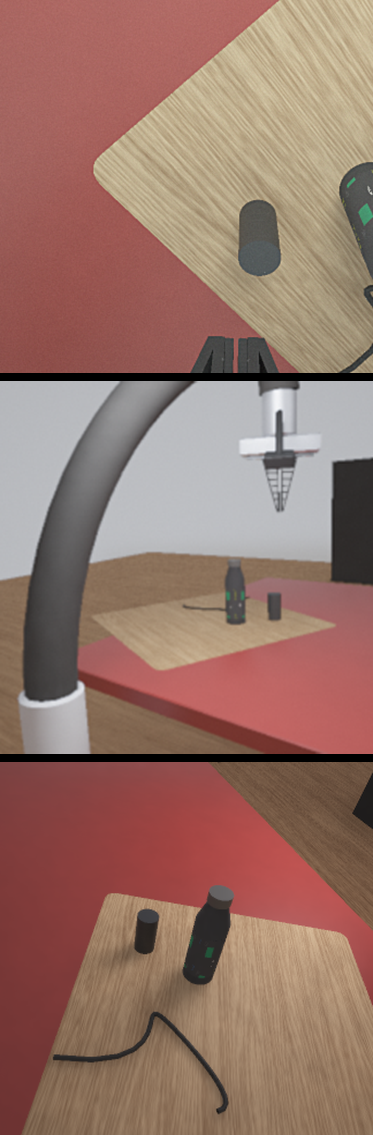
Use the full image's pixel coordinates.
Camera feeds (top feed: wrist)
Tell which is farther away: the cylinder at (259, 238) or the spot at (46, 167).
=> The spot at (46, 167).
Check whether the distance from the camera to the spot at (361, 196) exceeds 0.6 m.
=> No.
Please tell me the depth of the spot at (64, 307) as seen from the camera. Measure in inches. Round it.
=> 17 in.
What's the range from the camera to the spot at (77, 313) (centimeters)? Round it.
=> 44 cm.
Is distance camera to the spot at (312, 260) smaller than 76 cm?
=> Yes.
